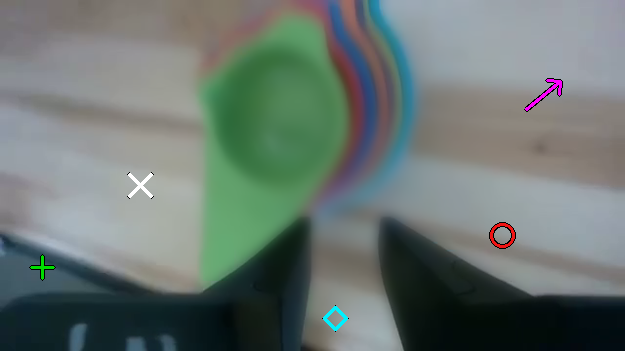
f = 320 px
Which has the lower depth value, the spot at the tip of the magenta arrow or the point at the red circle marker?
The spot at the tip of the magenta arrow
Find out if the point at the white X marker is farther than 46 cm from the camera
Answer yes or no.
No
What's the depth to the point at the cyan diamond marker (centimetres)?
20.3 cm
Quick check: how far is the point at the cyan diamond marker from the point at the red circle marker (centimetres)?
11.1 cm
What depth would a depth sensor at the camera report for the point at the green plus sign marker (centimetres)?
29.5 cm
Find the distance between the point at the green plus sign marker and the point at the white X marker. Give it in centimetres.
16.3 cm
